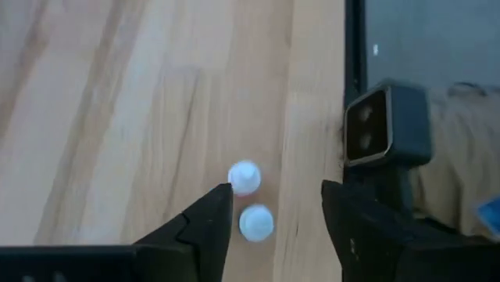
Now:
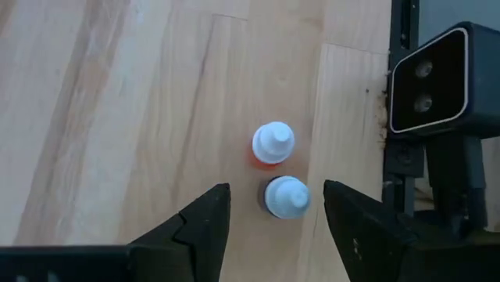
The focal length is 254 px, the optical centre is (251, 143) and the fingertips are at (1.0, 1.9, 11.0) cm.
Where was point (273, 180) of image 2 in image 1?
[245, 209]
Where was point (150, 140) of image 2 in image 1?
[144, 178]
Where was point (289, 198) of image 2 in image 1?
[256, 224]
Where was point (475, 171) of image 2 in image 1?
[406, 195]
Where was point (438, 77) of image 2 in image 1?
[376, 120]
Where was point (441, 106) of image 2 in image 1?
[377, 143]
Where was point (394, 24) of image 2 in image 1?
[347, 72]
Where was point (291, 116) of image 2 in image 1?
[262, 153]
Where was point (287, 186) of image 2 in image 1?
[254, 214]
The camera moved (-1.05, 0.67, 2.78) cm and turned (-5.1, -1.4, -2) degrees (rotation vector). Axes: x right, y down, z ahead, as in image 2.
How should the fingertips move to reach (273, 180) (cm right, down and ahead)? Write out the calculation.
In image 1: (245, 209)
Lens distortion: small
Corrected for the turn = (245, 209) rotated by (5.1, 1.4, 2) degrees = (249, 185)
Shift in x = 249 - 273 = -24 px
Pixels from centre = 249 - 251 = -2 px
Depth = (focal length · move right - pixels from centre · move ahead) / shift = (254 · (-1.05) - (-2) · 2.78) / (-24) = (-266.7 - (-5.56)) / (-24) = -261.14 / (-24) = 10.9 cm
Right of the camera = (x - centre x) · depth / focal length = (273 - 251) · 10.9 / 254 = 0.9 cm
Down from the camera = (y - centre y) · depth / focal length = (180 - 143) · 10.9 / 254 = 1.6 cm
From the fingertips = (right, down, depth) - fingertips = (0.9, 1.6, 10.9) - (1.0, 1.9, 11.0) = (-0.1, -0.3, -0.1) cm
If I closed now, would that point be between the fingertips? yes
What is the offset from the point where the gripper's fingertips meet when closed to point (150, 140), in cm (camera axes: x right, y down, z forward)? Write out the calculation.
In image 1: (144, 178)
Lens distortion: small, but the shift is too small to rely on once the turn is undone
Estimated depth ≈ 13.5 cm
Right of the camera = (x - centre x) · depth / focal length = (150 - 251) · 13.5 / 254 = -5.4 cm
Down from the camera = (y - centre y) · depth / focal length = (140 - 143) · 13.5 / 254 = -0.2 cm
From the fingertips = (right, down, depth) - fingertips = (-5.4, -0.2, 13.5) - (1.0, 1.9, 11.0) = (-6.4, -2.1, 2.5) cm
If I closed now, would that point be between the fingertips? no
